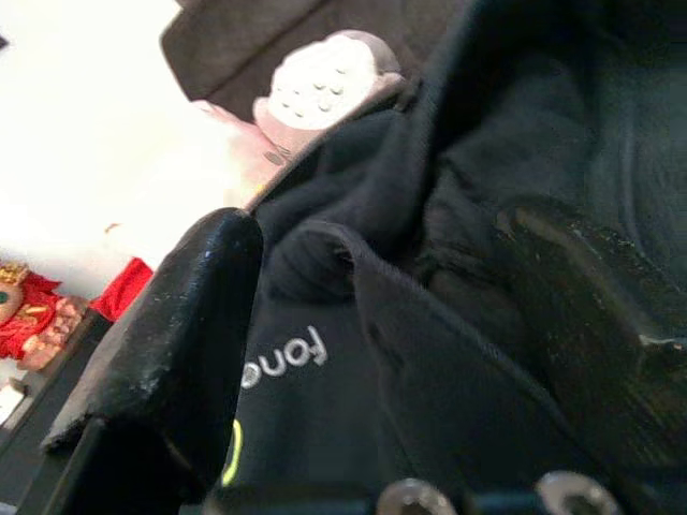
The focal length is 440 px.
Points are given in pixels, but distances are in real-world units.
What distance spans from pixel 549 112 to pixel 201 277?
0.104m

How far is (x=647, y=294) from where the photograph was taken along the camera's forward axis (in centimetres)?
6.1

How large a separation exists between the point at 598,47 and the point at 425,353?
0.096 metres

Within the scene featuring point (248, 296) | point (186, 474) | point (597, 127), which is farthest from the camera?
point (597, 127)

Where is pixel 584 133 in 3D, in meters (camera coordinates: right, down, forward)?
(0.065, -0.032, 0.117)

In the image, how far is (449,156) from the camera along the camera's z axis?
12.5 centimetres

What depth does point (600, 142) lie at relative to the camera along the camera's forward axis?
0.114 meters

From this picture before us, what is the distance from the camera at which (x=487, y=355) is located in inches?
3.47

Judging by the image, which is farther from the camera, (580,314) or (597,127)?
(597,127)

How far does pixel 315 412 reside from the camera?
0.141 metres

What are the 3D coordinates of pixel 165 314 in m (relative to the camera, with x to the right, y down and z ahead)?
(-0.025, 0.009, 0.061)

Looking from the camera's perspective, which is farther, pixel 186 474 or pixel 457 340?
pixel 457 340

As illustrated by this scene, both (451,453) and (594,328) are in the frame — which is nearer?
(594,328)

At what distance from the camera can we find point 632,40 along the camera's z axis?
11.6 cm

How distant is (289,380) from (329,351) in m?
0.018

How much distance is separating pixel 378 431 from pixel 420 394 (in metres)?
0.031

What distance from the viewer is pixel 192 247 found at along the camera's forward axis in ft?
0.242

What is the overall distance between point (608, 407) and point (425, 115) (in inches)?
3.38

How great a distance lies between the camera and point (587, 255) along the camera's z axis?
0.229ft

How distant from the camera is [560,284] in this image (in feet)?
0.245

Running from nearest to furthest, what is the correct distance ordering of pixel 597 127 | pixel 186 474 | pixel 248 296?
1. pixel 186 474
2. pixel 248 296
3. pixel 597 127

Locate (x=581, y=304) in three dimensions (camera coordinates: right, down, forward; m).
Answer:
(0.038, 0.009, 0.070)

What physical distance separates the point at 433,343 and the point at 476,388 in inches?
0.49
